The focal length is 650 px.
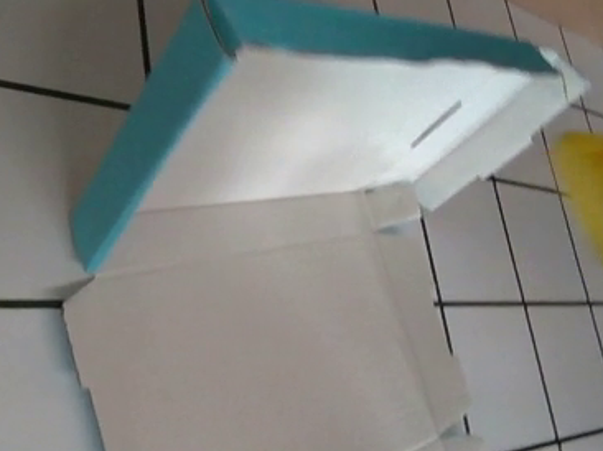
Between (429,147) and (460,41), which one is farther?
(429,147)

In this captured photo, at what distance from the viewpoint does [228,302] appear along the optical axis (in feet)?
1.055

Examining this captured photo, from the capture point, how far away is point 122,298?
0.284 metres

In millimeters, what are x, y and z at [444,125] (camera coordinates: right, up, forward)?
(73, 51, 350)

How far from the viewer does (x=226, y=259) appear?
0.330 meters

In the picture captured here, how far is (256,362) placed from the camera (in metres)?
0.321

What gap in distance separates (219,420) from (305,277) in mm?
98

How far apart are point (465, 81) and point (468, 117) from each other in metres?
0.055

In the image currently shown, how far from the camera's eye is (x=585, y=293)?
56.4cm

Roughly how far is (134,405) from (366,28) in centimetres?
17.8

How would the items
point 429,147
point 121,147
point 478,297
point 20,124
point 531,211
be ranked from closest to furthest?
point 121,147
point 20,124
point 429,147
point 478,297
point 531,211

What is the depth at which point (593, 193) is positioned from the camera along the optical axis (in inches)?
6.96

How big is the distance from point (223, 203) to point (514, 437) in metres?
0.258

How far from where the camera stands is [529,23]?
26.26 inches

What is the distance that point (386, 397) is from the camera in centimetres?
37.2

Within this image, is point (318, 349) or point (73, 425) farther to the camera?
point (318, 349)

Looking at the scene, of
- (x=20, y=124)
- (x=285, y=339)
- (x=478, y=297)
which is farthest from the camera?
(x=478, y=297)

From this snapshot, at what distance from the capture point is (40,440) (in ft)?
0.788

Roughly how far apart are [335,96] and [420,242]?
7.90 inches

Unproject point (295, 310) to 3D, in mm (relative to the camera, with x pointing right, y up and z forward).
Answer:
(-3, -46, 348)

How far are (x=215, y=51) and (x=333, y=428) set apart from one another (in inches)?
8.52

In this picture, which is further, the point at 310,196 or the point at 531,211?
the point at 531,211

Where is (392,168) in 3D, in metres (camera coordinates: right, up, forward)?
(0.054, 0.033, 0.398)
